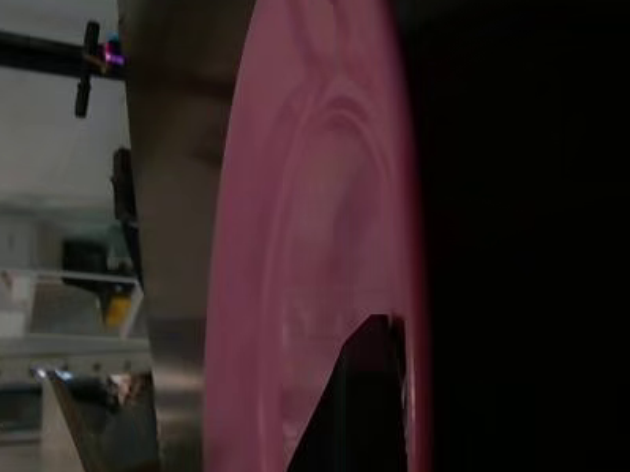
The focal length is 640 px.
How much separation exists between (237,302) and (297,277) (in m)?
0.037

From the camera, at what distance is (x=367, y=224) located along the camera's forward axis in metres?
0.157

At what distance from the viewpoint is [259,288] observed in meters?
0.215

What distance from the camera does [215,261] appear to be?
232mm

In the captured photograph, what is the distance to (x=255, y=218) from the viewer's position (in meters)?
0.215

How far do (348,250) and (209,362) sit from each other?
0.310ft

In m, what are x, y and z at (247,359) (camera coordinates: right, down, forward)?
(-0.023, 0.042, 0.219)

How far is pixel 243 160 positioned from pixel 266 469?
101 millimetres

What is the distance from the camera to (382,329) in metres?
0.095

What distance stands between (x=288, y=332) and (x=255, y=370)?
0.024m

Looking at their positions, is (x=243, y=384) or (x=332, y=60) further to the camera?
(x=243, y=384)

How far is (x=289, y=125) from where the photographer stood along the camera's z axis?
0.191 meters

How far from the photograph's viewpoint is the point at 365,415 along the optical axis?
0.253ft

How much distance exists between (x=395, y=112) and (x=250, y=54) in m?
0.131

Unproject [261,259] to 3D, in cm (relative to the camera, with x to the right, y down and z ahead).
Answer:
(-1.8, 0.8, 21.4)

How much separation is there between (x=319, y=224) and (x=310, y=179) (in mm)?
14

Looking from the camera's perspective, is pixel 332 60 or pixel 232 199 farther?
pixel 232 199

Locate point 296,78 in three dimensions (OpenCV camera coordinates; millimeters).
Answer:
(-5, -45, 181)

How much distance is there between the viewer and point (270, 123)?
0.199 metres

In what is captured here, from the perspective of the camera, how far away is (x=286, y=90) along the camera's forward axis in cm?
18.7
